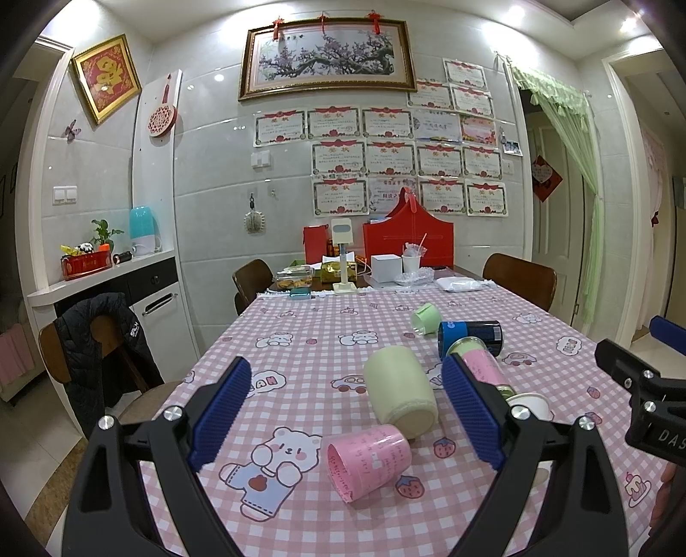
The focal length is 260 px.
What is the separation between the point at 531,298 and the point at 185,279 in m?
1.724

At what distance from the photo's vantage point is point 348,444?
20.3cm

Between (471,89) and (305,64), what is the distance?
97.3cm

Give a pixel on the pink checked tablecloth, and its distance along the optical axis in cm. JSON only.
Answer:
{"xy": [300, 343], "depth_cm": 52.3}

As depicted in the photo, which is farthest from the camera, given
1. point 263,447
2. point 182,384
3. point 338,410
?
point 182,384

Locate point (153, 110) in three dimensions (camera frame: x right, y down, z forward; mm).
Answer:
(-1183, -1086, 1018)

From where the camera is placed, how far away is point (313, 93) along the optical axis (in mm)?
1121

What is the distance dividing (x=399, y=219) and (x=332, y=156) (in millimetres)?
485

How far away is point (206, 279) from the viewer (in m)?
1.375

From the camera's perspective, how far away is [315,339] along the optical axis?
53.8 centimetres

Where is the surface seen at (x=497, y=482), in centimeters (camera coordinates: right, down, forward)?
(3.8, 4.9, 4.4)

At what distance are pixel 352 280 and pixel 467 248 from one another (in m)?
0.790

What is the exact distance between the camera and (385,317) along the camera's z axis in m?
0.633

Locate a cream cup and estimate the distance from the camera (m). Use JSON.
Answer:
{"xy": [401, 392], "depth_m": 0.259}

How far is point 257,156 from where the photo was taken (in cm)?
120.7

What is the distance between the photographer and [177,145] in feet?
3.787

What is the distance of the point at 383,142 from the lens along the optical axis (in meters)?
1.205

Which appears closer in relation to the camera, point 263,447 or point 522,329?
point 263,447

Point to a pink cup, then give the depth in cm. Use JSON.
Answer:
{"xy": [369, 461], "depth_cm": 18.7}
